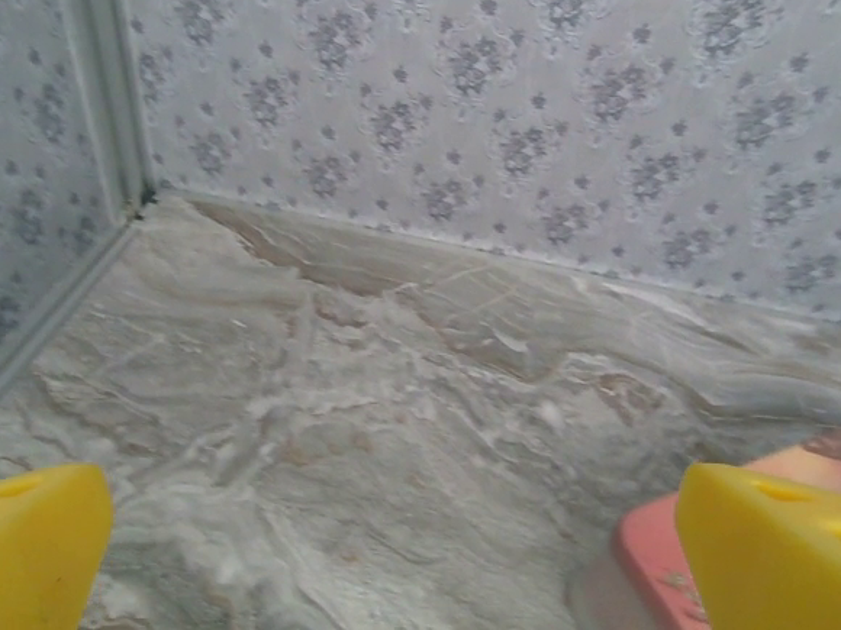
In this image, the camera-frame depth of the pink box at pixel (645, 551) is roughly 256 mm.
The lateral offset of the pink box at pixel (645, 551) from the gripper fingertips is 116 mm right.
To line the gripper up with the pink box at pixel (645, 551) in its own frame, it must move 148 mm down.
